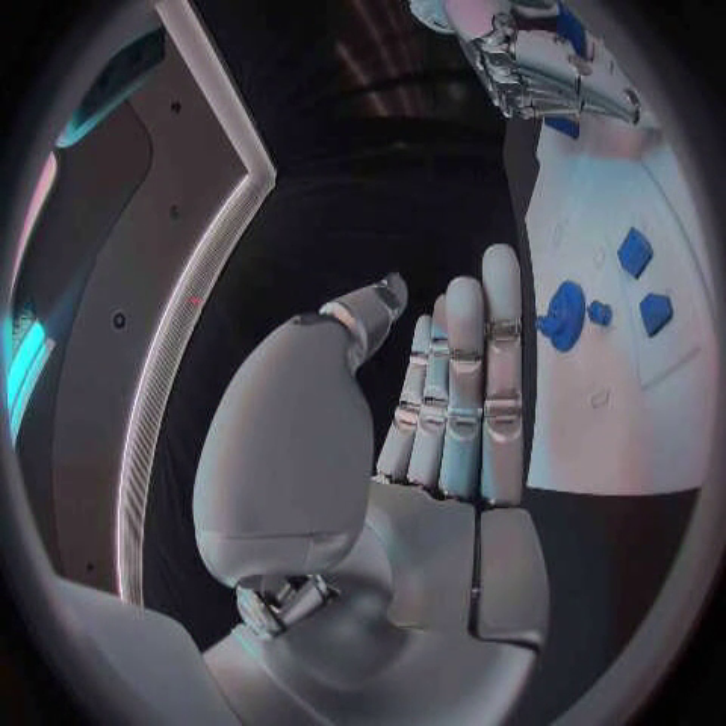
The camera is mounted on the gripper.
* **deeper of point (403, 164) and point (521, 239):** Point (403, 164).
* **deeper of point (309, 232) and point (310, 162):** Point (310, 162).
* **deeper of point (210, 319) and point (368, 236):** Point (210, 319).
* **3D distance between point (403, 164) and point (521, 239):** 35 inches.
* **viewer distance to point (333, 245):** 37 inches.
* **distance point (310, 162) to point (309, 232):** 24 inches.
